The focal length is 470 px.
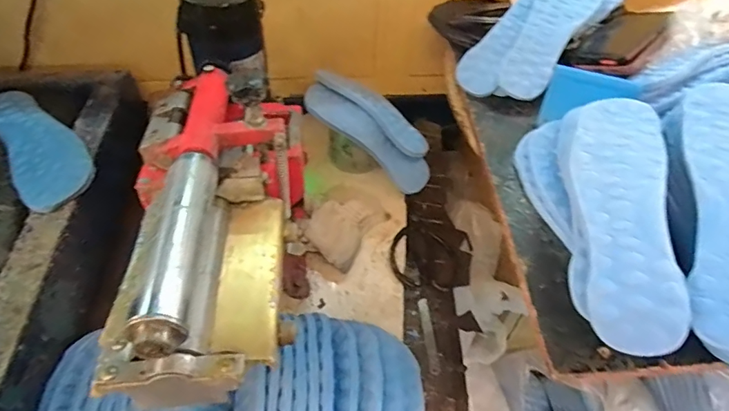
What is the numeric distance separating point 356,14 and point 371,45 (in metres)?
0.055

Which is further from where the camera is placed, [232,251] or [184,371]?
[232,251]

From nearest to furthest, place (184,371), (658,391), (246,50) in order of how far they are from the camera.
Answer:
(184,371)
(246,50)
(658,391)

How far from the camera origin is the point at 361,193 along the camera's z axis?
717mm

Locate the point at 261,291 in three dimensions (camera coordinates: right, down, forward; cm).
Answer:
(-8.1, 6.8, 37.7)

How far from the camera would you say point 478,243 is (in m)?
0.702

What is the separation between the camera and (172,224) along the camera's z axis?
347 mm

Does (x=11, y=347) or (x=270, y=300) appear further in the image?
(x=11, y=347)

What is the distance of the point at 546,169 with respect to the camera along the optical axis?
1.583ft

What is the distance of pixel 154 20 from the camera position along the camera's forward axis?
72.3 centimetres

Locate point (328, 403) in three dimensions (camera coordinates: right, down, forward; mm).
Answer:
(-34, 192, 463)

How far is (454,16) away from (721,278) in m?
0.471

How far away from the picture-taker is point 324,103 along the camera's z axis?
0.680 meters

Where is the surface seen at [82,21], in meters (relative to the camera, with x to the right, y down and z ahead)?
(-0.405, -0.266, 0.674)

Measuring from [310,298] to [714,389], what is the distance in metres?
0.653

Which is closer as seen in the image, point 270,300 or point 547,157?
point 270,300

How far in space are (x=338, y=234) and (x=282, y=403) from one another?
225 millimetres

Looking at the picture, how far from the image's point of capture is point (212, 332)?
0.347 meters

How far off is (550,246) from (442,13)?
390 millimetres

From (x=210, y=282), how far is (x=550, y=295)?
293 millimetres

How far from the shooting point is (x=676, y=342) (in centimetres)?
32.4

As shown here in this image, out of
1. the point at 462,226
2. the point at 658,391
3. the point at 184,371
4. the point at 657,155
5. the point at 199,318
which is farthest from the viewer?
the point at 658,391

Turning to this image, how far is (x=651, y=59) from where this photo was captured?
1.799ft
